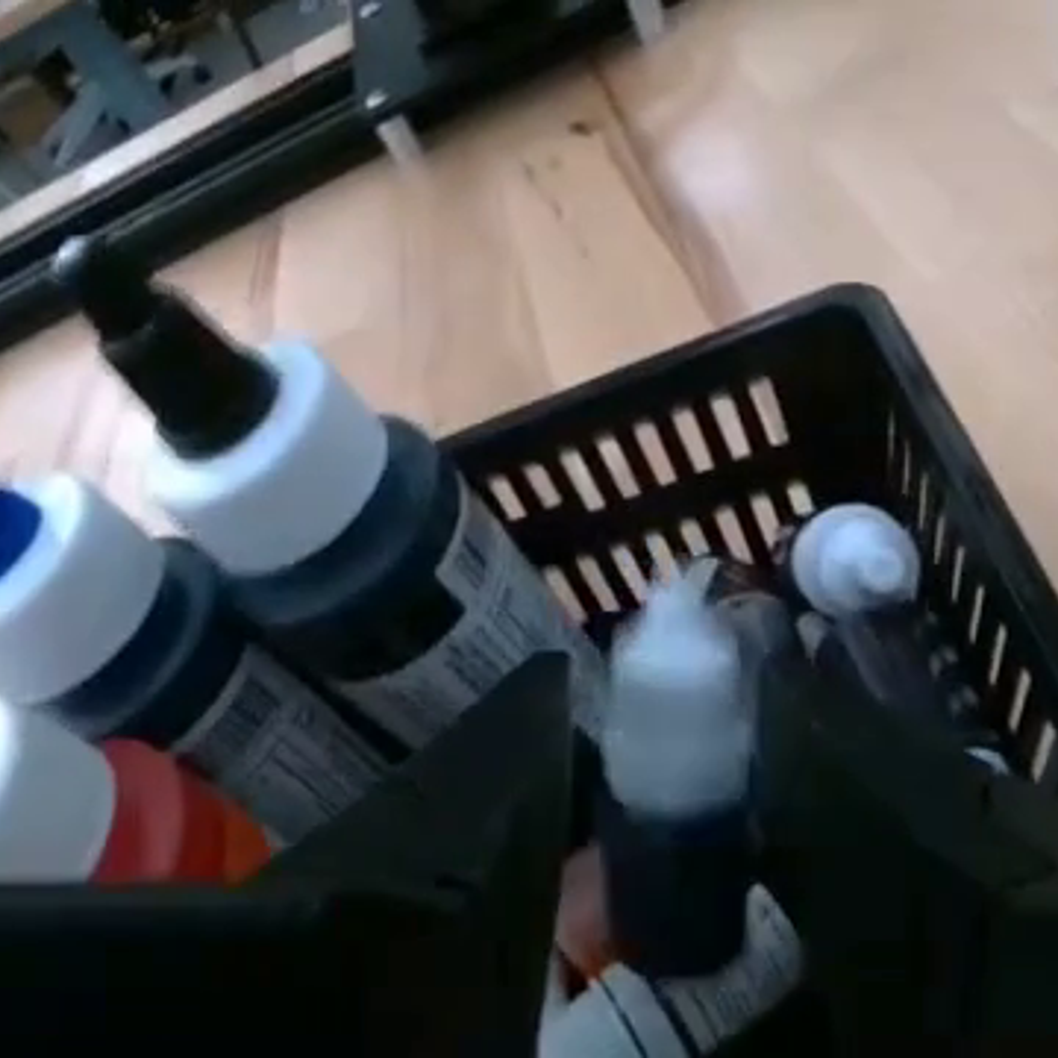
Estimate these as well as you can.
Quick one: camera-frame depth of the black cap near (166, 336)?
About 10.5 centimeters.

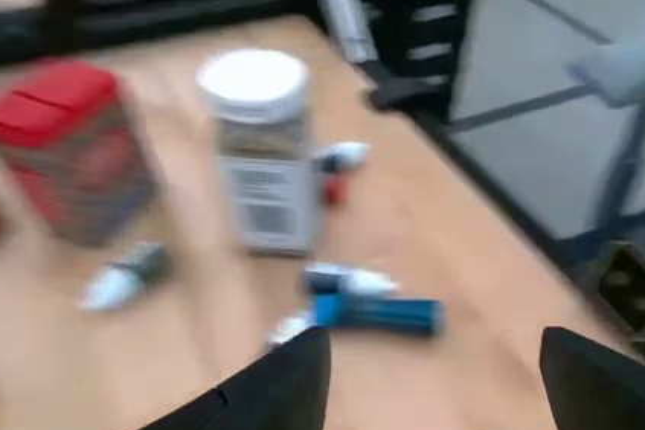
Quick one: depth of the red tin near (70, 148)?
About 24.7 centimeters.

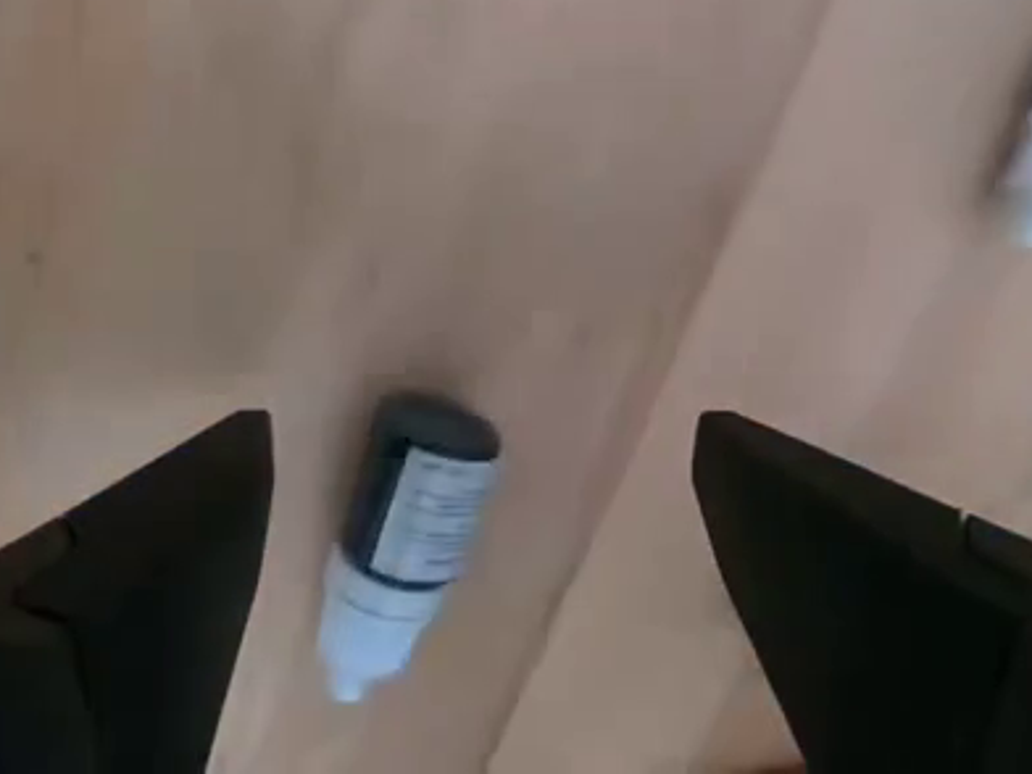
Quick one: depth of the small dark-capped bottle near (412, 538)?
About 12.4 centimeters.

